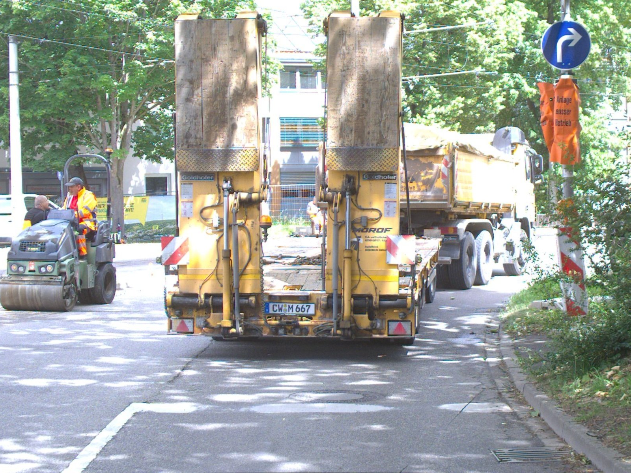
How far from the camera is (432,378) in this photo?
12.7m

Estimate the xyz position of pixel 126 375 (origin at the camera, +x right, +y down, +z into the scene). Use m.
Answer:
(-1.78, 1.30, 12.69)

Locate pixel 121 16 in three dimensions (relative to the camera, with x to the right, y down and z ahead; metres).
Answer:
(-6.41, -7.20, 44.53)

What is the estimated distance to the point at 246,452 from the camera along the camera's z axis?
28.9 feet

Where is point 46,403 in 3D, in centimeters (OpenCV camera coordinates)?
(-216, 134, 1087)

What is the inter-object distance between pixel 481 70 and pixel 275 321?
43.1 m

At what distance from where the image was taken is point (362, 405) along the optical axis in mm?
10884

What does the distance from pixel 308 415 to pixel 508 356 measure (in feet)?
15.6

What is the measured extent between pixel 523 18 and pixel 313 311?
45295mm

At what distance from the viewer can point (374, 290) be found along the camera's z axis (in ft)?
43.0

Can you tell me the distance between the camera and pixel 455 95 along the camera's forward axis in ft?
182

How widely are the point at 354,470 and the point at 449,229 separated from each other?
1645cm

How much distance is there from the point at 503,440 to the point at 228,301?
4595 mm

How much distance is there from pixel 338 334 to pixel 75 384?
2695 millimetres

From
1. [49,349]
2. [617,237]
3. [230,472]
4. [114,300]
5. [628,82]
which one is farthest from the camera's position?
[628,82]

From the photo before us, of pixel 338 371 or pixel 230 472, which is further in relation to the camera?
pixel 338 371

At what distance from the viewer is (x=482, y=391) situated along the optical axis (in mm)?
11641

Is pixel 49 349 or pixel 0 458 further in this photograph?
pixel 49 349

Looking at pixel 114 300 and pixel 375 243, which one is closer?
pixel 375 243

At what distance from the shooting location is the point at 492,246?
25912 millimetres

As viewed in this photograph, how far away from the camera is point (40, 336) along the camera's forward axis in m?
16.2

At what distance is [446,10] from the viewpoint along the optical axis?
53052 mm

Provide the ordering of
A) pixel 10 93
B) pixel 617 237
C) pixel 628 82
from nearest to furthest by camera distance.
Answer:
pixel 617 237, pixel 10 93, pixel 628 82
